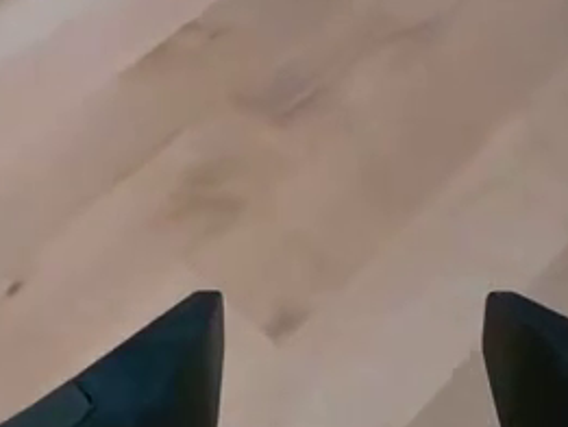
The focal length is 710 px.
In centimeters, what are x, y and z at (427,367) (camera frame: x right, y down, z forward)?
(4.5, 4.8, 21.9)

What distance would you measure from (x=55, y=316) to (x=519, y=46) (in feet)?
0.69

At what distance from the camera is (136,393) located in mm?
72

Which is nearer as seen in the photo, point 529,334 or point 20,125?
point 529,334

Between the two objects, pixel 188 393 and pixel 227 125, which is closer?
pixel 188 393

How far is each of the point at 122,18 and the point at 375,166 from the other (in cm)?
14.6

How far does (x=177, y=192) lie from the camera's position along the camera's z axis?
26.8 centimetres

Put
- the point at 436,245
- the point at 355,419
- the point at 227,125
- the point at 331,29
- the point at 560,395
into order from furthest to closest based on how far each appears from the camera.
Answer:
the point at 331,29, the point at 227,125, the point at 436,245, the point at 355,419, the point at 560,395

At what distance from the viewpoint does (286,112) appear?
0.934 feet

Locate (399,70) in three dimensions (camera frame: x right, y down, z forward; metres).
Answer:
(0.047, -0.059, 0.290)

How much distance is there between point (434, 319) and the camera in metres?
0.23

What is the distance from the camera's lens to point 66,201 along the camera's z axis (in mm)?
272

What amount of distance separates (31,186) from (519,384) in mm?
230

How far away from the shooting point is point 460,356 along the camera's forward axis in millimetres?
220

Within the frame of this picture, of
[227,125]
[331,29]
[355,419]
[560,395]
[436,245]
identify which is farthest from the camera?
[331,29]

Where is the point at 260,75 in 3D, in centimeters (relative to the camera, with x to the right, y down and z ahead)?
(-1.0, -5.8, 29.8)

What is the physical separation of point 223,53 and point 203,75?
14mm

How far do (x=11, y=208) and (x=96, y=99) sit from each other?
60 mm

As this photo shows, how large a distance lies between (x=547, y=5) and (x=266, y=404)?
207mm

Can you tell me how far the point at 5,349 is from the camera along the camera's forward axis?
0.784 feet

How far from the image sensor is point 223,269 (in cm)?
24.7

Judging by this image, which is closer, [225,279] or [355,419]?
[355,419]

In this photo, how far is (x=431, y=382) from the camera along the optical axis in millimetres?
216
